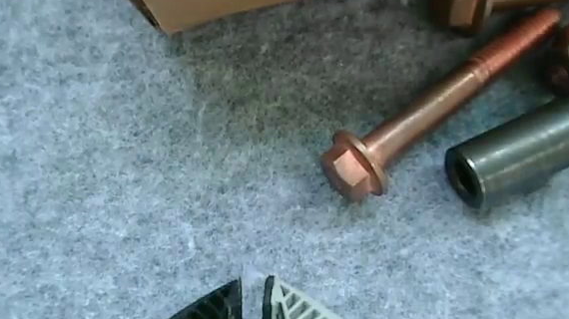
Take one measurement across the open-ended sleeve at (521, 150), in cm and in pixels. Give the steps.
Real size ≈ 1.8 cm
Edges: (508, 122), (539, 187)
Size in the image = √((539 − 508)² + (187 − 122)²) = 72 px
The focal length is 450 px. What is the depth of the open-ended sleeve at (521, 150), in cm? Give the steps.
Distance = focal length × real size / size in the image = 450 × 1.8 / 72 = 11.2 cm
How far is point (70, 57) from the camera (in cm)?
13.2
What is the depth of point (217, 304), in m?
0.12
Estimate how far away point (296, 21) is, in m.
0.13
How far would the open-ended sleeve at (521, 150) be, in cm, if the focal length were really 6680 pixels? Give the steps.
Distance = focal length × real size / size in the image = 6680 × 1.8 / 72 = 167.0 cm
